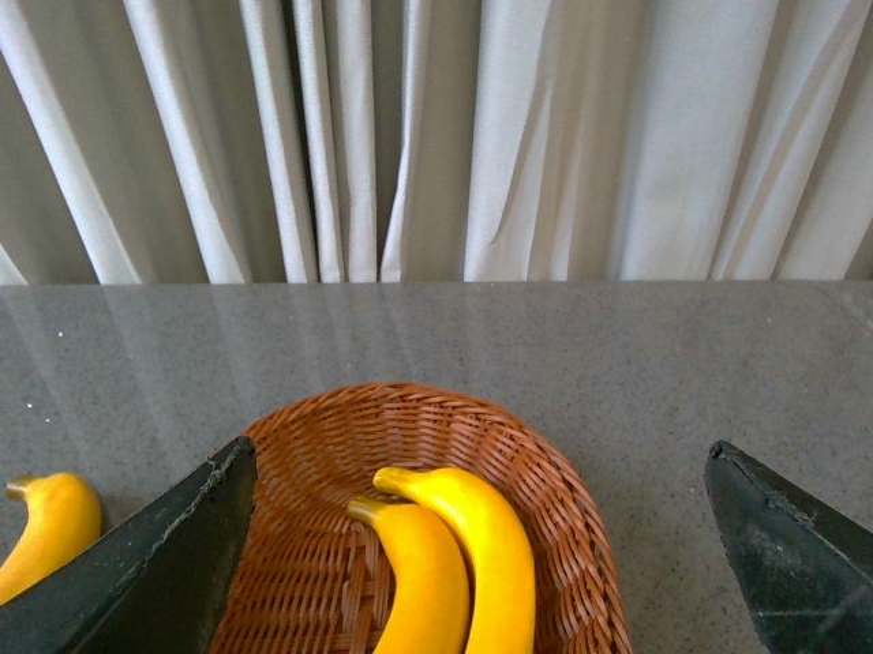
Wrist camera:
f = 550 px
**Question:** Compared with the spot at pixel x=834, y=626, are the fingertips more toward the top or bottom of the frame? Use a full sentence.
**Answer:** The fingertips are nearer the top of the frame than the spot at pixel x=834, y=626.

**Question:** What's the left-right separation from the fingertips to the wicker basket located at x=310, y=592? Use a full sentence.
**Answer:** To line the gripper up with the wicker basket located at x=310, y=592, it needs to move 0.082 metres to the left.

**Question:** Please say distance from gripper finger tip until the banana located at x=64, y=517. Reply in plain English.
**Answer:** Distance from the fingertips to the banana located at x=64, y=517: 0.346 metres.

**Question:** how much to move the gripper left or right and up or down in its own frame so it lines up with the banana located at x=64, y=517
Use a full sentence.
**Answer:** It's 0.239 metres to the left and 0.196 metres down in the gripper's frame.

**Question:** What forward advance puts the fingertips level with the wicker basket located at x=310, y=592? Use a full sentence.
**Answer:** Measured along the approach axis, the fingertips are short of the wicker basket located at x=310, y=592 by 0.120 metres.

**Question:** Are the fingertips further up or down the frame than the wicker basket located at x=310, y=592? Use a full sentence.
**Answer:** In the frame, the fingertips appear further up.

